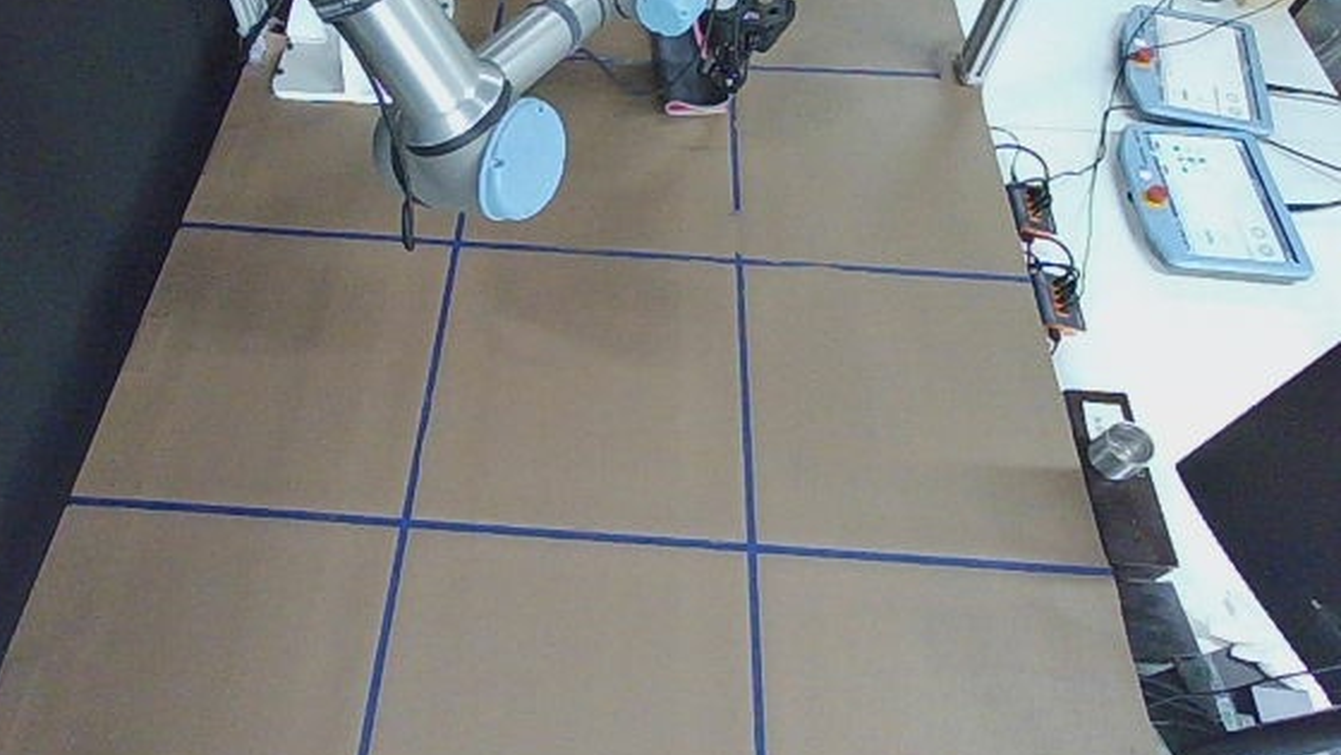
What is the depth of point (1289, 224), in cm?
137.8
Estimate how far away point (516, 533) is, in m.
1.019
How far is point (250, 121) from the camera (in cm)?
139.4
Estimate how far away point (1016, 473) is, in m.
1.059
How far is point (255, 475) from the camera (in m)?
1.058
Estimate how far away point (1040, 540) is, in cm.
101.3
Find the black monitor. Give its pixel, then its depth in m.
(1267, 485), 0.880 m
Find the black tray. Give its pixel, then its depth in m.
(1129, 511), 1.071 m
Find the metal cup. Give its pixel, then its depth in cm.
(1114, 454), 108.2 cm
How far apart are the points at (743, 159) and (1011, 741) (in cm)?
81.5
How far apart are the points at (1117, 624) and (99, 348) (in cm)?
133.1
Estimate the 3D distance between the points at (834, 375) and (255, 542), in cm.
73.4
